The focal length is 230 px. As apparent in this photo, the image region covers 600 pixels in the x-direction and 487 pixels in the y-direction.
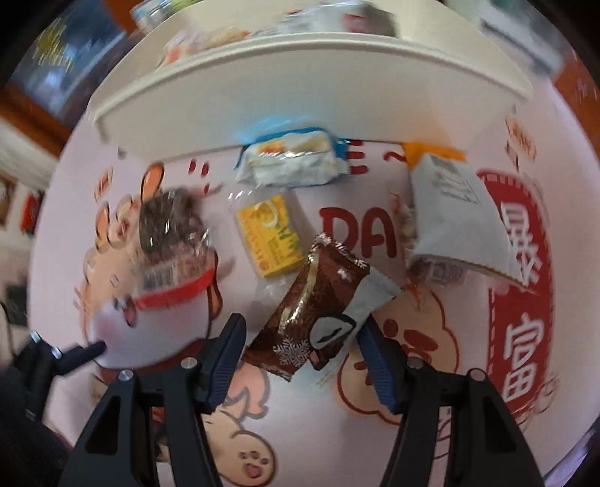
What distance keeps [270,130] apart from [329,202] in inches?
2.40

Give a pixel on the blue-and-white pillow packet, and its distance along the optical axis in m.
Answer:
[293, 157], 0.112 m

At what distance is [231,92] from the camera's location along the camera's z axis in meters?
0.095

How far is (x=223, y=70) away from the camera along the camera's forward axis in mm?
78

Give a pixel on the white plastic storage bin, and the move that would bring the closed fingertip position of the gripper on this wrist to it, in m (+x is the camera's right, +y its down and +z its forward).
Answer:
(300, 105), offset (-0.001, -0.122, -0.021)

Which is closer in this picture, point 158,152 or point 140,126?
point 140,126

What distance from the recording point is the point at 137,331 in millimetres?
131

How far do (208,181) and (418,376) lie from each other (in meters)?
0.167

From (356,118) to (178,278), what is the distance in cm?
15.1

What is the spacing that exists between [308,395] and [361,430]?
4.2cm

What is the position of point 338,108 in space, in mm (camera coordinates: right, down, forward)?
(22, -85, 109)

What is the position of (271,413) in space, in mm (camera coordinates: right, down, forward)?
(-17, 93, 113)

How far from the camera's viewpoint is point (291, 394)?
0.115 m

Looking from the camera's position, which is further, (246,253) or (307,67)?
(246,253)

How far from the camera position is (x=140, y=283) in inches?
5.44

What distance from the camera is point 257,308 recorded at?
0.127m

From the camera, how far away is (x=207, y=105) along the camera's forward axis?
102mm

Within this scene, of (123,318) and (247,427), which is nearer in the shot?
(247,427)

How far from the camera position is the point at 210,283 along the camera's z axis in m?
0.132
